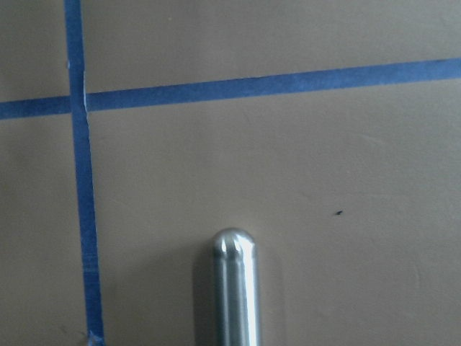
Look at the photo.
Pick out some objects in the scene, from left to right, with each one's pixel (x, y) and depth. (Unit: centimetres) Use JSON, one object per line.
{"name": "blue tape", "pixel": [55, 105], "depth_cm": 18.9}
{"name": "blue tape", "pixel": [82, 152], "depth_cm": 18.8}
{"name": "blue tape", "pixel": [418, 71], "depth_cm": 16.5}

